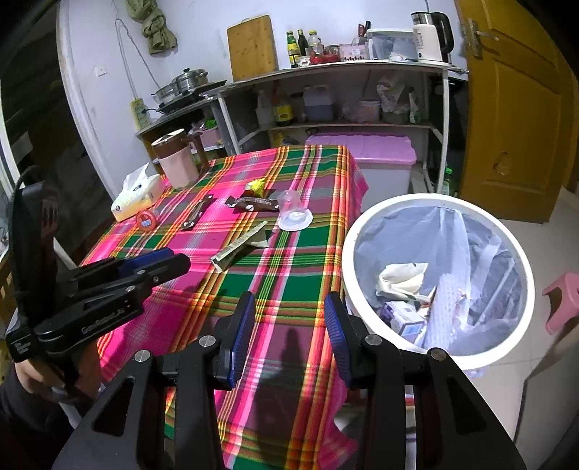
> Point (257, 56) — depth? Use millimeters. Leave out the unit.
968
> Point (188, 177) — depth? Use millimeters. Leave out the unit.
479
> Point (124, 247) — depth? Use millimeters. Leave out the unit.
363
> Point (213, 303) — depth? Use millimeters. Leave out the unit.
227
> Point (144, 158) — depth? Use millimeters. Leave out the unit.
1237
